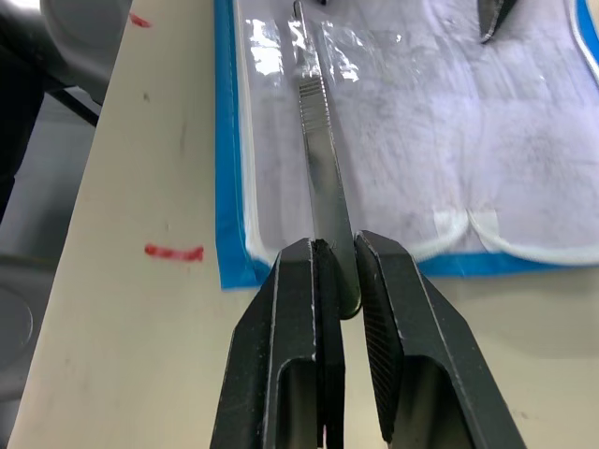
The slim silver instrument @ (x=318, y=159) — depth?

Depth: 0.123 meters.

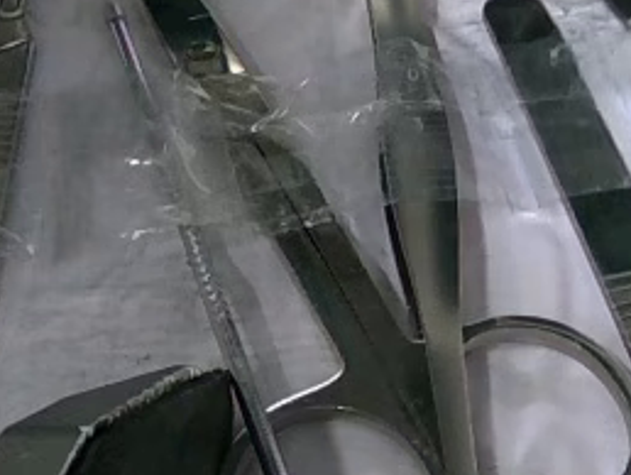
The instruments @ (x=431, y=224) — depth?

Depth: 0.118 meters.

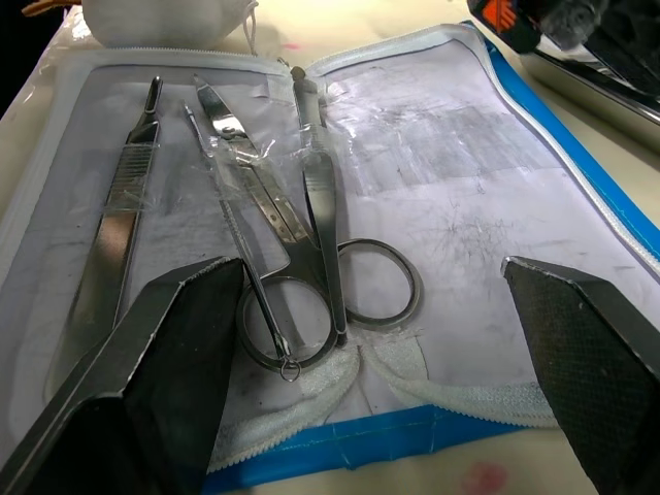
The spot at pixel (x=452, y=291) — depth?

Depth: 0.099 meters.

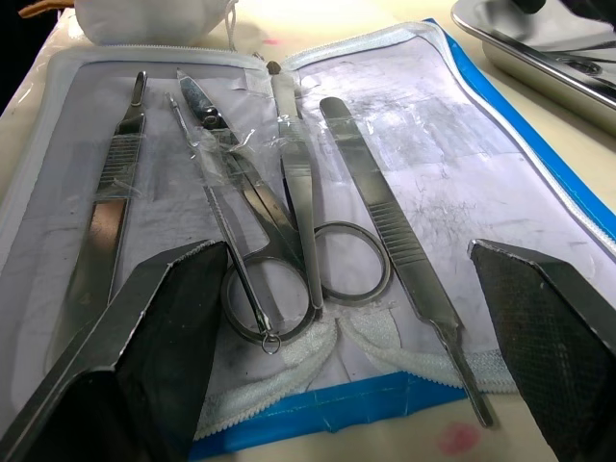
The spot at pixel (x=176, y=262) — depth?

Depth: 0.077 meters.

